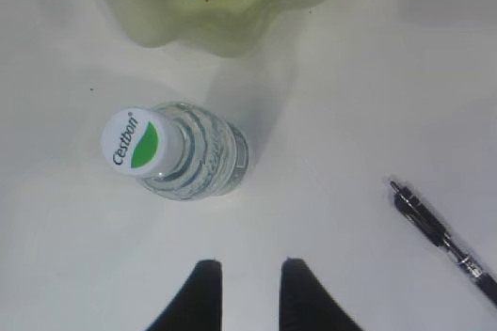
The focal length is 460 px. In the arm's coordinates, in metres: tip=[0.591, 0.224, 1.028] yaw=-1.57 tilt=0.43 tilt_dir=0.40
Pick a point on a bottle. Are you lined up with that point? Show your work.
Bottle: at (183, 153)
Where the gripper would land: (301, 221)
Gap right in the image: about -0.048 m
Gap up in the image: about 0.043 m
Image right, in the arm's axes = (cos(yaw), sin(yaw)) = (cos(-1.57), sin(-1.57)) = (0.001, -1.000)
Image up, in the arm's axes = (-sin(yaw), cos(yaw)) = (1.000, 0.001)
Move = gap right * image right + gap up * image up = -0.048 * (0.001, -1.000) + 0.043 * (1.000, 0.001) = (0.043, 0.048) m
Target = tip + move = (0.591, 0.224) + (0.043, 0.048) = (0.634, 0.272) m
Length of the move = sqrt(0.043^2 + 0.048^2) = 0.064 m
Lined up (within 0.02 m)? 0.064 >= 0.02, so no
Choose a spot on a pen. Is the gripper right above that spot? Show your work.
Pen: at (407, 203)
Where the gripper would land: (301, 221)
Gap right in the image: about 0.079 m
Gap up in the image: about 0.016 m
Image right, in the arm's axes = (cos(yaw), sin(yaw)) = (cos(-1.57), sin(-1.57)) = (0.001, -1.000)
Image up, in the arm's axes = (-sin(yaw), cos(yaw)) = (1.000, 0.001)
Move = gap right * image right + gap up * image up = 0.079 * (0.001, -1.000) + 0.016 * (1.000, 0.001) = (0.016, -0.079) m
Target = tip + move = (0.591, 0.224) + (0.016, -0.079) = (0.607, 0.145) m
Length of the move = sqrt(0.016^2 + (-0.079)^2) = 0.081 m
Lined up (within 0.02 m)? 0.081 >= 0.02, so no
